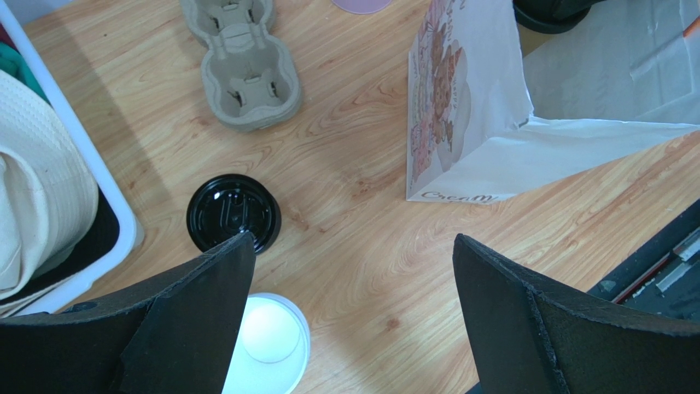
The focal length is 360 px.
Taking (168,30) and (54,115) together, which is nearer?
(54,115)

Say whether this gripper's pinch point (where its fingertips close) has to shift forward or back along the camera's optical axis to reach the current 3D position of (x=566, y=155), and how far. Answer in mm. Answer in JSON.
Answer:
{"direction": "forward", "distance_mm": 99}

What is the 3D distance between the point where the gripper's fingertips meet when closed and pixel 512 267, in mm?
65

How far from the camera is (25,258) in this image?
11.84 inches

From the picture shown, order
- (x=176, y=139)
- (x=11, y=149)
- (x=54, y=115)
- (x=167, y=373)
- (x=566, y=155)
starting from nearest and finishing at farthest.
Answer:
(x=167, y=373) < (x=566, y=155) < (x=11, y=149) < (x=54, y=115) < (x=176, y=139)

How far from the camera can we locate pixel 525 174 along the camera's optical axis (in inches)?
11.86

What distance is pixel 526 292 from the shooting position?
0.09 metres

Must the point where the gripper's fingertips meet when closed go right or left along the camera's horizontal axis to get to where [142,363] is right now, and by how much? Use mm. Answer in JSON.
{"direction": "left", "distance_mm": 42}

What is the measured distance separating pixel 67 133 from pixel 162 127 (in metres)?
0.11

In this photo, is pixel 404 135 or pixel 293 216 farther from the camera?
pixel 404 135

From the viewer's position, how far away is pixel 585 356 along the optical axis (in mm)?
64

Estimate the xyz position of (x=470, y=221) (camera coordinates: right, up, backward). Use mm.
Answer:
(149, -27, -458)

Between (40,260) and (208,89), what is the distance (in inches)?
9.01

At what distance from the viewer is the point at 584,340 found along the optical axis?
0.211ft

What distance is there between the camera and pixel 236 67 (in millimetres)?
430

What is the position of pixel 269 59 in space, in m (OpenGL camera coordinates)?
(-0.105, 0.172, -0.433)

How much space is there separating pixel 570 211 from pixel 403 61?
30.3 centimetres

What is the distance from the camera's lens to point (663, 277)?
46.1 cm

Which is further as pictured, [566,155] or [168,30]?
[168,30]

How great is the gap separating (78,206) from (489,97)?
1.329 ft

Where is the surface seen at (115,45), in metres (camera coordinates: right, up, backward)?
(-0.319, 0.206, -0.468)

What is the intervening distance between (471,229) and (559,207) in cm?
12.6

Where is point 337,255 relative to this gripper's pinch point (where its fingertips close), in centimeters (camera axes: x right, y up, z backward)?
(-2.1, -4.9, -29.0)

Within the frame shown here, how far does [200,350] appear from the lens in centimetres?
9.8

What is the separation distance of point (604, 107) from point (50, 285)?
0.52m

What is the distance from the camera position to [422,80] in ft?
1.30

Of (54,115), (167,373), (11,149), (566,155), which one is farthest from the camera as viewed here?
(54,115)
